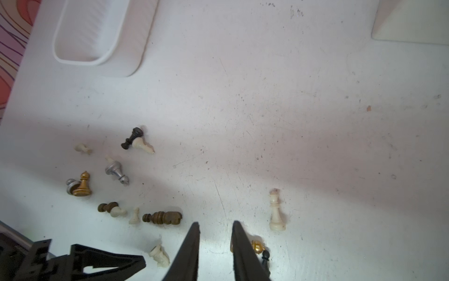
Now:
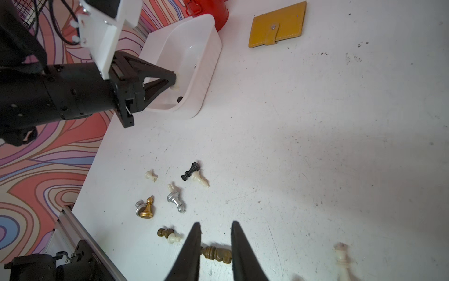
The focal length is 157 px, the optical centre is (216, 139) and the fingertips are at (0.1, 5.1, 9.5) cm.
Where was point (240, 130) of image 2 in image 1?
[186, 89]
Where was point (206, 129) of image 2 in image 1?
[148, 89]
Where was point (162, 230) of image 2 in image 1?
[103, 205]
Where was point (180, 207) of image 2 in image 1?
[123, 178]
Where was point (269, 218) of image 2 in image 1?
[216, 176]
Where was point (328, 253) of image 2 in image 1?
[264, 199]
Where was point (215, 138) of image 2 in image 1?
[159, 99]
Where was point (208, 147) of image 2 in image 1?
[151, 110]
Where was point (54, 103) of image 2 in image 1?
out of view
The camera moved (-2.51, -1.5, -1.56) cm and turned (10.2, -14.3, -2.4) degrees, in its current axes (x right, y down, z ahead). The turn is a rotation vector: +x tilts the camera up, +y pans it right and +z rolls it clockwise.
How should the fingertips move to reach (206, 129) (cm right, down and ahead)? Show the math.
Match in image 1: (148, 89)
Lens distortion: small
With the camera's turn undone = (148, 89) rotated by (-10.2, 14.3, 2.4) degrees = (194, 119)
Disparity in x = 194 − 206 = -12 px
Pixels from centre = 194 − 216 = -22 px
Depth = (focal length × move right − pixels from centre × move ahead) ÷ disparity = (157 × (-2.51) − (-22) × (-1.56)) ÷ (-12) = (-394.07 − 34.32) ÷ (-12) = -428.39 ÷ (-12) = 35.7 cm
Right of the camera = (x − centre x) × depth ÷ focal length = (206 − 216) × 35.7 ÷ 157 = -2.3 cm
Down from the camera = (y − centre y) × depth ÷ focal length = (129 − 139) × 35.7 ÷ 157 = -2.3 cm
From the fingertips = (right, down, depth) − fingertips = (-2.3, -2.3, 35.7) − (0.1, 5.1, 9.5) = (-2.4, -7.4, 26.2) cm
If I closed now, would that point be between the fingertips? no
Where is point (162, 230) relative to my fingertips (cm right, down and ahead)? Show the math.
Match in image 1: (103, 205)
Lens distortion: small
With the camera's turn undone = (103, 205) rotated by (-10.2, 14.3, 2.4) degrees = (145, 225)
Disparity in x = 145 − 162 = -17 px
Pixels from centre = 145 − 216 = -71 px
Depth = (focal length × move right − pixels from centre × move ahead) ÷ disparity = (157 × (-2.51) − (-71) × (-1.56)) ÷ (-17) = (-394.07 − 110.76) ÷ (-17) = -504.83 ÷ (-17) = 29.7 cm
Right of the camera ≈ -10.3 cm
Down from the camera ≈ 15.9 cm
From the fingertips = (right, down, depth) − fingertips = (-10.3, 15.9, 29.7) − (0.1, 5.1, 9.5) = (-10.4, 10.8, 20.2) cm
If I closed now, would that point be between the fingertips? no
